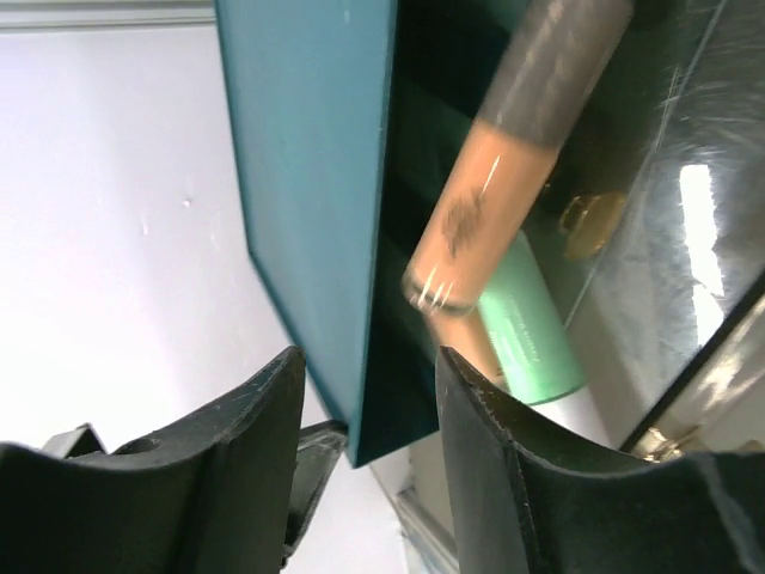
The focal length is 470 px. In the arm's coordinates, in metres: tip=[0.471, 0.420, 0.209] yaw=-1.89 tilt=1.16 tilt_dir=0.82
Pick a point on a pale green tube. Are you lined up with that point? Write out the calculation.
Pale green tube: pixel (540, 365)
Where the gripper would land, going straight down: (719, 258)
Offset right in the image ≈ 0.002 m
Offset up in the image ≈ -0.027 m
Image right, in the arm's axes = (cos(yaw), sin(yaw)) = (cos(-1.89), sin(-1.89)) = (-0.314, -0.949)
Image up, in the arm's axes = (-sin(yaw), cos(yaw)) = (0.949, -0.314)
Move = offset right × image right + offset up × image up = 0.002 × (-0.314, -0.949) + (-0.027) × (0.949, -0.314) = (-0.026, 0.007) m
New position = tip + move = (0.471, 0.420) + (-0.026, 0.007) = (0.445, 0.427) m
Length of the move = √((-0.026)² + 0.007²) = 0.027 m
Lined up (within 0.02 m)? 0.027 ≥ 0.02, so no
